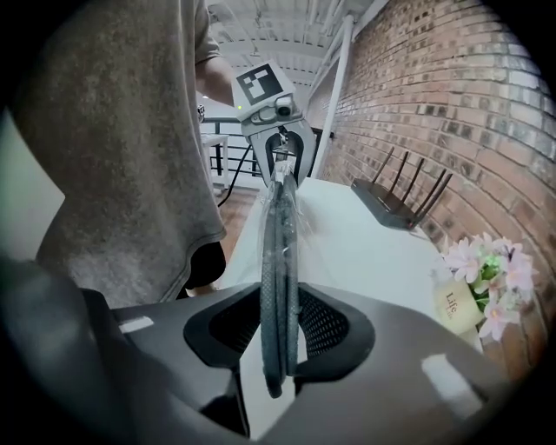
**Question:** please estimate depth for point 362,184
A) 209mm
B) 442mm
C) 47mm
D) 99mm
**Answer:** B

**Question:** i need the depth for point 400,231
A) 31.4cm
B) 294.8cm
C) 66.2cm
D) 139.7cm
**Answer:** A

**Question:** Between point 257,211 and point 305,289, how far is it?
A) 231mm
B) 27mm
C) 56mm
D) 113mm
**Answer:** A

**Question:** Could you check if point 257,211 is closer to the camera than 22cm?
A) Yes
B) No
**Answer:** B

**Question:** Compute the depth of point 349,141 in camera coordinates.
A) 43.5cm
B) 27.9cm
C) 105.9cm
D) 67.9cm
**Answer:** C

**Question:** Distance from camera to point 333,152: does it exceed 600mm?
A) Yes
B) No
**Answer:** A

